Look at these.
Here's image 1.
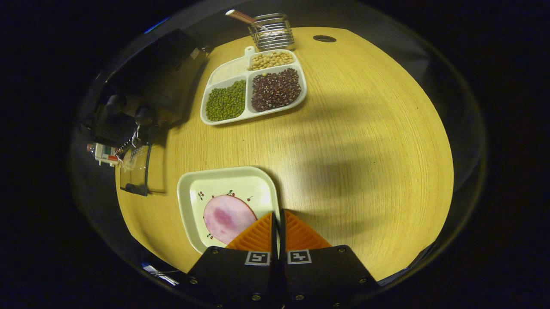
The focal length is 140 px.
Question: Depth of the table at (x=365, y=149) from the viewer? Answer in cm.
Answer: 13.4 cm

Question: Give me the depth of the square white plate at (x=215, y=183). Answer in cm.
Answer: 16.5 cm

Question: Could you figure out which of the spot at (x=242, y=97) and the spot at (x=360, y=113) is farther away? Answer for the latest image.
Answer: The spot at (x=242, y=97)

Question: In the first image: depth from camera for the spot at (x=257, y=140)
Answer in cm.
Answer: 16.6 cm

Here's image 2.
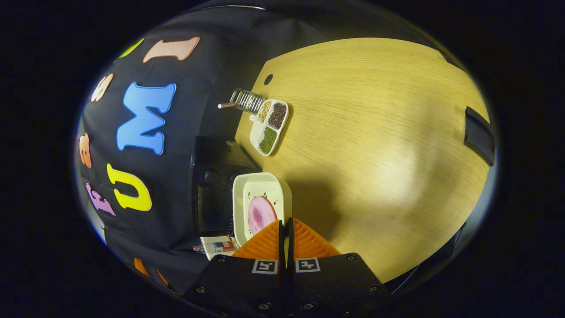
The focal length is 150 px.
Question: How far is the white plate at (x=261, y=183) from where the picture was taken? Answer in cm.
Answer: 19.7 cm

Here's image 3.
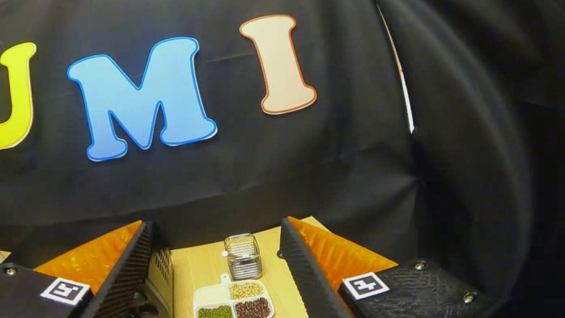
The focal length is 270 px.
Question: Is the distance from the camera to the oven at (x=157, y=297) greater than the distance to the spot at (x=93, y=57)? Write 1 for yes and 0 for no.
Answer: 0

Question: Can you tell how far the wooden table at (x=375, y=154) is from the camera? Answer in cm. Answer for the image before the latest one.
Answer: 16.9 cm

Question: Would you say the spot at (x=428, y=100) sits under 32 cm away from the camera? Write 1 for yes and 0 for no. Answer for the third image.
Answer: 0

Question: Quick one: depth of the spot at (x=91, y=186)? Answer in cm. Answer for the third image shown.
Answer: 52.2 cm

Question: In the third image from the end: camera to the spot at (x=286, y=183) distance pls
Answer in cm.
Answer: 14.8 cm

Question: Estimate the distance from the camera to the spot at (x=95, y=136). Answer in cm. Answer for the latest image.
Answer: 50.3 cm

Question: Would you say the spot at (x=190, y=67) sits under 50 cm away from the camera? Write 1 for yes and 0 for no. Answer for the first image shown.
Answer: 1

